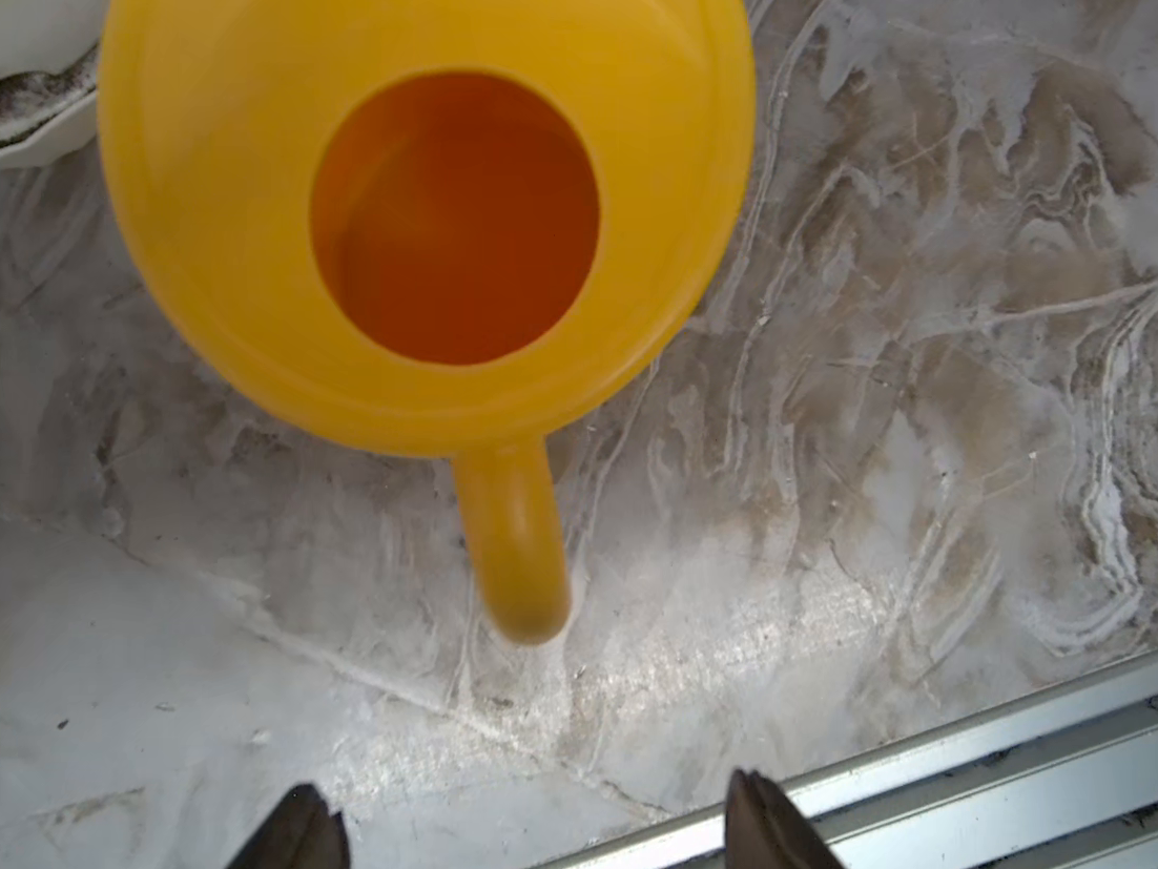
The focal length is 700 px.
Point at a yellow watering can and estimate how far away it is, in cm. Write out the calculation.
Position in the image: (427, 52)
Endpoints: (106, 23), (708, 280)
Apparent span = sqrt((708 - 106)**2 + (280 - 23)**2) = 655 px
Actual span ~ 9.1 cm
Depth = focal length * actual span / apparent span = 700 * 9.1 / 655 = 9.7 cm
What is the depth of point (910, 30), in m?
0.216
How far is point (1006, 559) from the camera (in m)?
0.217
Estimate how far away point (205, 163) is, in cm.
9.9
